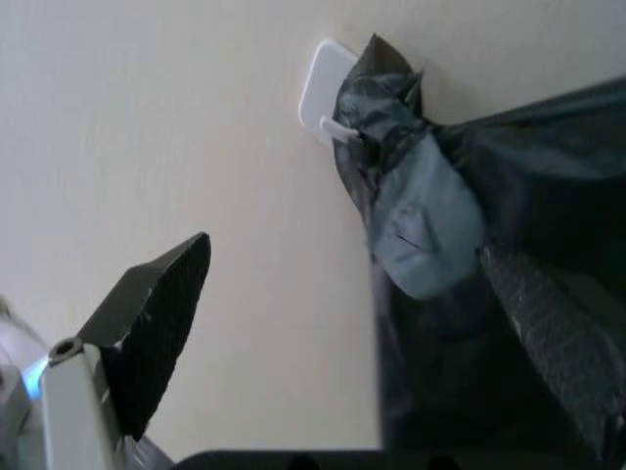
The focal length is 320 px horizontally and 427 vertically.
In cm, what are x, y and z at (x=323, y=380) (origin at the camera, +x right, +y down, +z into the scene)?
(1.5, 11.4, 34.5)

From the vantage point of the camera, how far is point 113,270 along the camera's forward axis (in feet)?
1.408

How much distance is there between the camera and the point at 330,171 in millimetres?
249

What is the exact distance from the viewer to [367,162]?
7.60 inches

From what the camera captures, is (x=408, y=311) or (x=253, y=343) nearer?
(x=408, y=311)

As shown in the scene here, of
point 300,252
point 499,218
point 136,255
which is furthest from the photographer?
point 136,255

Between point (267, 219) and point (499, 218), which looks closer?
point (499, 218)

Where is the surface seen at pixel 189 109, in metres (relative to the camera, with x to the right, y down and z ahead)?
(-0.106, -0.085, 0.281)

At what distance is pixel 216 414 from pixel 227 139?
1.068 feet

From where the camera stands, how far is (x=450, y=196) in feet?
0.550

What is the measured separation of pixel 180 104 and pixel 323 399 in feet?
0.879

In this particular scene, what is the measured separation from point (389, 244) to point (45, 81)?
0.386 meters

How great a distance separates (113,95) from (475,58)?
31.4 cm

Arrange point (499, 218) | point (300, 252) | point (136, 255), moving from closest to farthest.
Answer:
point (499, 218) < point (300, 252) < point (136, 255)

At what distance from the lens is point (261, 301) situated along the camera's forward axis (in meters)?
0.336

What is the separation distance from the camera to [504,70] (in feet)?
0.596

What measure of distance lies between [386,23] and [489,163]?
0.092 meters

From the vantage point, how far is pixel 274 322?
34.1cm

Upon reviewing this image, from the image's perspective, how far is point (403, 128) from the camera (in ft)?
0.583

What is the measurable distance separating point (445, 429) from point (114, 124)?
35.6 cm

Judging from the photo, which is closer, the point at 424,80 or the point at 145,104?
the point at 424,80

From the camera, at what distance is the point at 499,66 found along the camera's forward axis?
182mm

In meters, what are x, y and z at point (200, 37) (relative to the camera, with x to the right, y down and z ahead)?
(-0.086, -0.118, 0.251)
